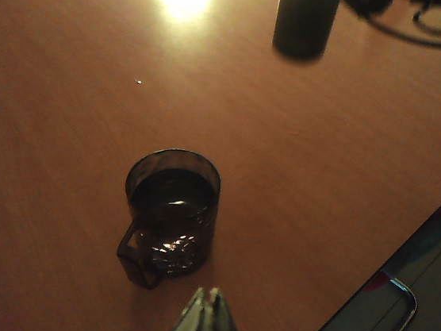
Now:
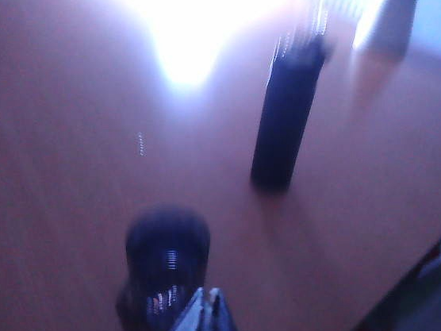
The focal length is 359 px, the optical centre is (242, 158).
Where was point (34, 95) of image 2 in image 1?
[17, 29]
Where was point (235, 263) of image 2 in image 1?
[245, 209]
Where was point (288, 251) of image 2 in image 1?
[301, 195]
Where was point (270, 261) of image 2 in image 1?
[283, 206]
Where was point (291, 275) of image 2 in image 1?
[305, 221]
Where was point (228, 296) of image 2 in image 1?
[239, 242]
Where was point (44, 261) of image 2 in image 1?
[40, 208]
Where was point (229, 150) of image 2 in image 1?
[235, 89]
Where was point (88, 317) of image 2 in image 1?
[90, 266]
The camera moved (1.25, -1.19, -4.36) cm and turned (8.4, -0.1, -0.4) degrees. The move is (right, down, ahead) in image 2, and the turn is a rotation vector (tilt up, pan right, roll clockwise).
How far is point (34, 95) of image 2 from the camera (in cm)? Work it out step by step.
In image 1: (17, 29)
Lens distortion: small
Without the rotation = (17, 29) rotated by (-8.4, 0.1, 0.4) degrees = (28, 84)
Disparity in y = 84 - 95 = -11 px
Pixels from centre = 84 - 158 = -74 px
Depth = (focal length · move down - pixels from centre · move ahead) / disparity = (359 · (-1.19) - (-74) · (-4.36)) / (-11) = (-427.21 - 322.64) / (-11) = -749.85 / (-11) = 68.2 cm
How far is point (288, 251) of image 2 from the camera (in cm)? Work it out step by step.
In image 1: (301, 195)
Lens distortion: small
Without the rotation = (301, 195) rotated by (-8.4, 0.1, 0.4) degrees = (303, 250)
Disparity in x = 303 - 288 = 15 px
Pixels from centre = 303 - 242 = 61 px
Depth = (focal length · move right - pixels from centre · move ahead) / disparity = (359 · 1.25 - 61 · (-4.36)) / 15 = (448.75 - (-265.96)) / 15 = 714.71 / 15 = 47.6 cm
